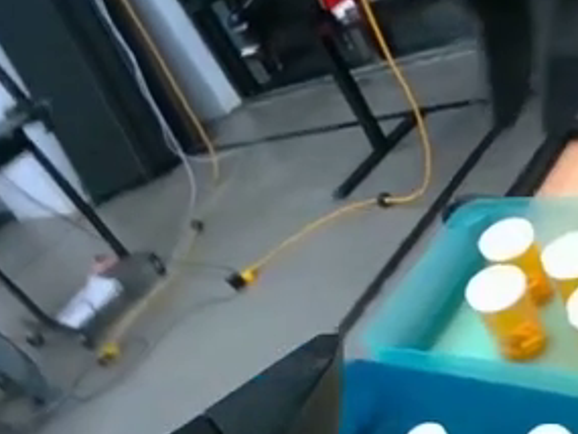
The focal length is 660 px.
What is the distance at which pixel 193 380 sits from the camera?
258.8cm

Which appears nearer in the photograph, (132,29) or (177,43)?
(132,29)

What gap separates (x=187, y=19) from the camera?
5.587m

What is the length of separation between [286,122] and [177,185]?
899mm

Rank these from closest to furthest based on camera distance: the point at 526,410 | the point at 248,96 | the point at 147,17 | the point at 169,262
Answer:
the point at 526,410, the point at 169,262, the point at 147,17, the point at 248,96

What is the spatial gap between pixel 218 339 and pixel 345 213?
818 mm

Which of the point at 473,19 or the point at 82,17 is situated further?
the point at 82,17

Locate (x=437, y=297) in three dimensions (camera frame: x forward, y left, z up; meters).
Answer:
(0.569, -0.132, -0.071)

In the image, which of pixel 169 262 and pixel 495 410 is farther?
pixel 169 262

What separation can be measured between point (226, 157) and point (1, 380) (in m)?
2.170

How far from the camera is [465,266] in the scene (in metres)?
0.596

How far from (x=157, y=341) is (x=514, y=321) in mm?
2705

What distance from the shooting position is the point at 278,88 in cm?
577.9

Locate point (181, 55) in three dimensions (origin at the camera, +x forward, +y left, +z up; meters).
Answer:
(5.521, 0.813, 1.266)

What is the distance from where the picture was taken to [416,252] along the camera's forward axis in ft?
8.052

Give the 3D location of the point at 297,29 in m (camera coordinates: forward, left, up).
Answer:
(2.651, -0.044, 0.729)

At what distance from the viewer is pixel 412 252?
2464mm

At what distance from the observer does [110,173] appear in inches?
203.78

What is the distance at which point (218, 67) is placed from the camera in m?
5.746

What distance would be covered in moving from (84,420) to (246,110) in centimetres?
346.4

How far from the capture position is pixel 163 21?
540.8 centimetres

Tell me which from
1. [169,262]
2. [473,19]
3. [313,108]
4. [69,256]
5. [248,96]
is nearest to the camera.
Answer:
[473,19]

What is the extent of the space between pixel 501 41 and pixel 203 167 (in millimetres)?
4731
